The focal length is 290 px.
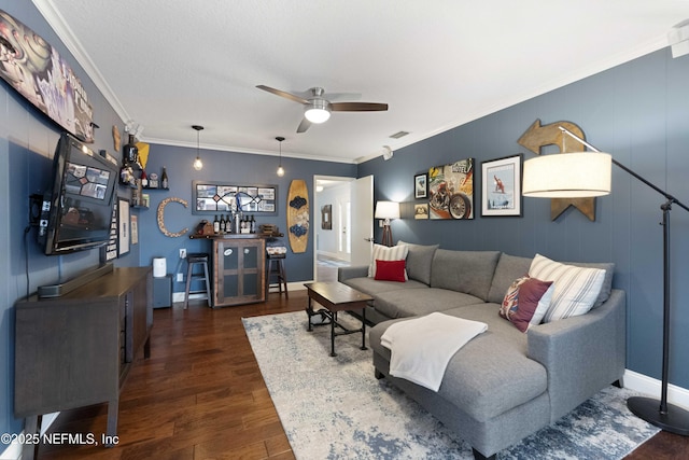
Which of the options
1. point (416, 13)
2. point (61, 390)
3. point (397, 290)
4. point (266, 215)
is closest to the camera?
point (61, 390)

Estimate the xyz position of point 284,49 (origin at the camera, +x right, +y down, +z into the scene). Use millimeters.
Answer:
(-444, -1343, 2172)

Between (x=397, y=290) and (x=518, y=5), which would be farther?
(x=397, y=290)

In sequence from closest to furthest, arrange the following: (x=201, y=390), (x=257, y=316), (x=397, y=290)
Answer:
(x=201, y=390) → (x=397, y=290) → (x=257, y=316)

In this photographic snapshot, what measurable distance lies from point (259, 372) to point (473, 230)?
2.77 metres

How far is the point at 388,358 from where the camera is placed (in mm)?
2066

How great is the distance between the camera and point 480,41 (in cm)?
209

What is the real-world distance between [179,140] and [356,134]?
2801 millimetres

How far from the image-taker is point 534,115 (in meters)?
2.85

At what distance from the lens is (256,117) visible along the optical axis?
359 centimetres

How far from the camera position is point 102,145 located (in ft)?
9.29

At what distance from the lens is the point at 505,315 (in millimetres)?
2258

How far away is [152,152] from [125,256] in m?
1.81

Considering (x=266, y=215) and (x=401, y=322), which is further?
(x=266, y=215)

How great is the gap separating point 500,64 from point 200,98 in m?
2.85

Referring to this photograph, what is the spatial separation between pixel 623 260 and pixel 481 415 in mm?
1835

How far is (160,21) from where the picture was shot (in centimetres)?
190

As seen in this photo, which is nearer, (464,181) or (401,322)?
(401,322)

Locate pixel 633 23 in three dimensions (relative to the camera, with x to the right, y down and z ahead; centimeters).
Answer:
(188, -135, 191)

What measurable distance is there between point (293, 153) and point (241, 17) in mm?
3563

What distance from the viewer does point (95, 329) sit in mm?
1568

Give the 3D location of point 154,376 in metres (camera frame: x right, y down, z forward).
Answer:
(-1.54, 1.18, 2.37)

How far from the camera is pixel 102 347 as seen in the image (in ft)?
5.18
